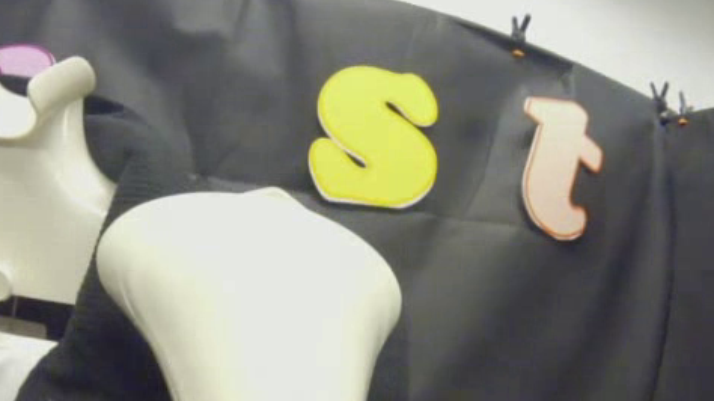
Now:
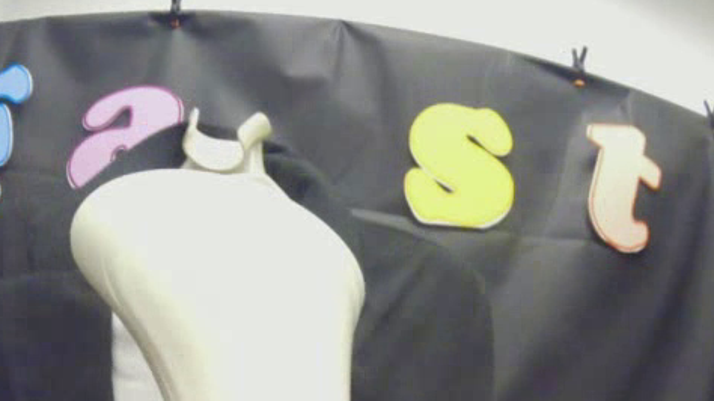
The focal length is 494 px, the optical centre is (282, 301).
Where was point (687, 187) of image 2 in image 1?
[629, 172]
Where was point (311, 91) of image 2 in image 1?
[205, 49]
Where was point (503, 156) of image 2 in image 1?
[427, 127]
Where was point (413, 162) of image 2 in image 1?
[321, 131]
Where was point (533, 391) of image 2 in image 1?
[455, 387]
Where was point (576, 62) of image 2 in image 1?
[516, 31]
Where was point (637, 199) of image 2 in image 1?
[576, 183]
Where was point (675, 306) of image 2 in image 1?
[611, 298]
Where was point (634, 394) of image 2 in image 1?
[564, 394]
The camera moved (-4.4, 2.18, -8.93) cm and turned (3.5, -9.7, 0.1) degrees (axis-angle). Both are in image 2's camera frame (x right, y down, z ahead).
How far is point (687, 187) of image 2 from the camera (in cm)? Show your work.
Same point in image 1: (629, 172)
Lens distortion: too large to triangulate
Depth: about 69.8 cm
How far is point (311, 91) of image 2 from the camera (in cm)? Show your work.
Same point in image 1: (205, 49)
Lens distortion: too large to triangulate
Depth: about 70.9 cm
